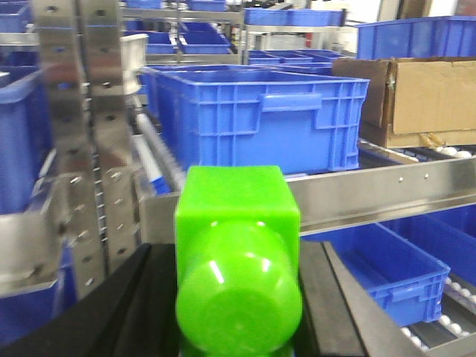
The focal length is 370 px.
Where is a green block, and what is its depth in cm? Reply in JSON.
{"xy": [239, 245], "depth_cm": 8.2}
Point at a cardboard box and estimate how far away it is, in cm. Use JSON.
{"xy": [423, 97], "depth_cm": 75.6}
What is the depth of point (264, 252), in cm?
8.2
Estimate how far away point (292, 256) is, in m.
0.091
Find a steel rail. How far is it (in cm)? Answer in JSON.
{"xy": [371, 190], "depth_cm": 68.6}
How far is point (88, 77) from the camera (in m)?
0.520
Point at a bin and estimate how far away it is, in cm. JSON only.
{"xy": [260, 119], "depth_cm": 57.7}
